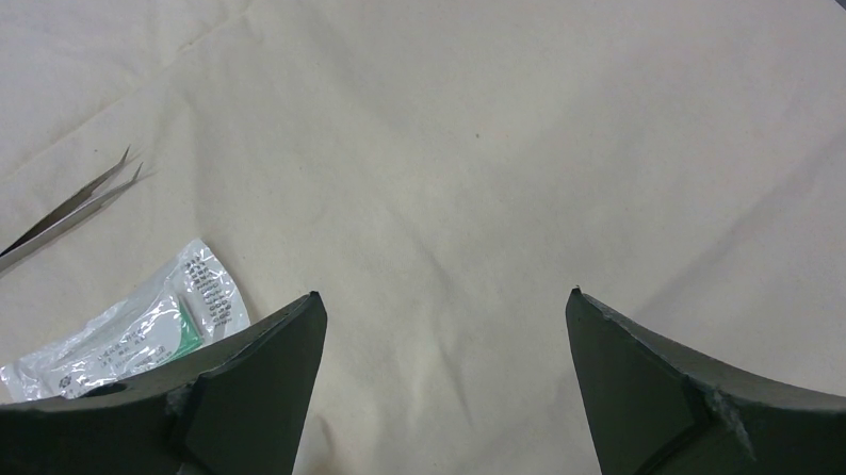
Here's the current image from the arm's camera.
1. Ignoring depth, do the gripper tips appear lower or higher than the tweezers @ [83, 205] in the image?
lower
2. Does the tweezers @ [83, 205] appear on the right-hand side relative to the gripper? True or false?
false
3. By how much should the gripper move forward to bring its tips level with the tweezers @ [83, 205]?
0.105 metres
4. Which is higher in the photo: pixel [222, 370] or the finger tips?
the finger tips
